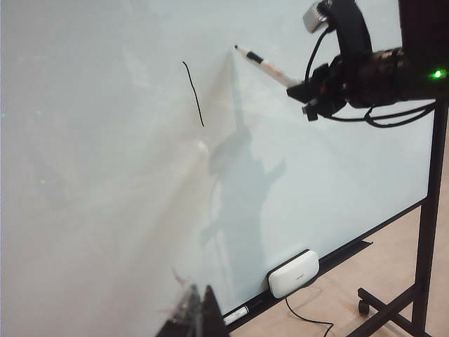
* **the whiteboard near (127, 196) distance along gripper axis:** 345mm
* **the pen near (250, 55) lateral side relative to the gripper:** right
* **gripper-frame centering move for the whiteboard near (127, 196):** left 154mm, down 197mm
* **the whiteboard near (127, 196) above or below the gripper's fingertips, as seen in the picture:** above
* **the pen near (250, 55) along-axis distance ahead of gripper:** 447mm
